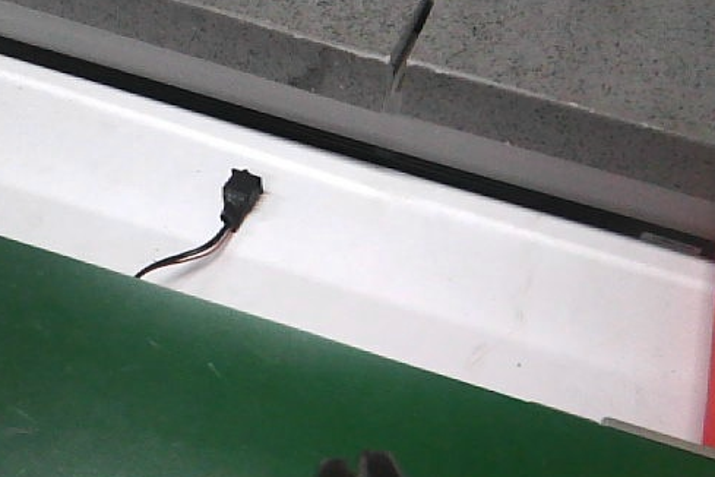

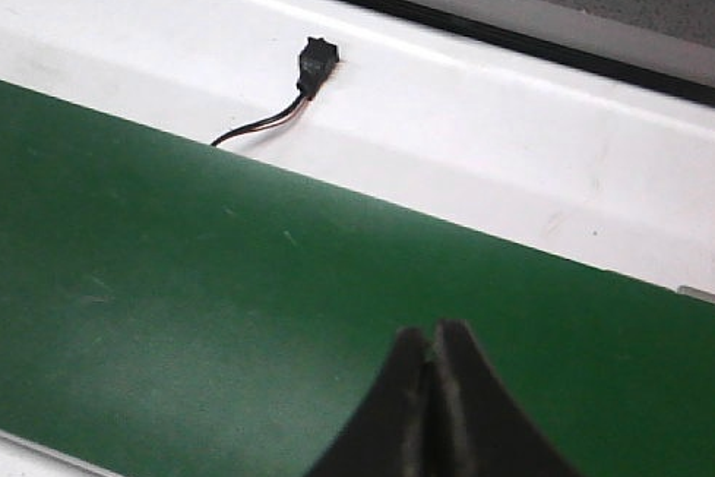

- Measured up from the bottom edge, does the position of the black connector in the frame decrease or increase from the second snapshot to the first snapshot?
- Decrease.
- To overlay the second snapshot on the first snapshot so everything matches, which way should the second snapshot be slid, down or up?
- Down.
